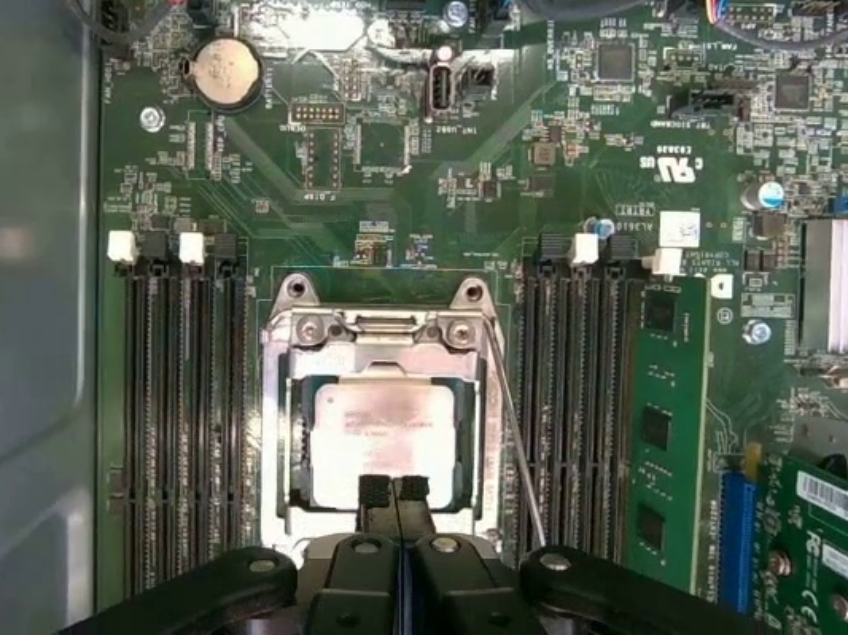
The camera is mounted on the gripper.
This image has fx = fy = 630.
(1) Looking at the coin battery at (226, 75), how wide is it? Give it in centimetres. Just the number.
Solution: 2.1
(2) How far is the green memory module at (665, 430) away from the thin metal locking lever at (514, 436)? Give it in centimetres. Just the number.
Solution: 4.4
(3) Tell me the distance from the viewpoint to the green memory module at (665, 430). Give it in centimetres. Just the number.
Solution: 18.0
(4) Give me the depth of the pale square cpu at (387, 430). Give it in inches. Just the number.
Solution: 7.6
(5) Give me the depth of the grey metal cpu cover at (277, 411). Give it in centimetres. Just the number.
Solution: 19.8
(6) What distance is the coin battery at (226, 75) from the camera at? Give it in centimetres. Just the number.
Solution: 19.1
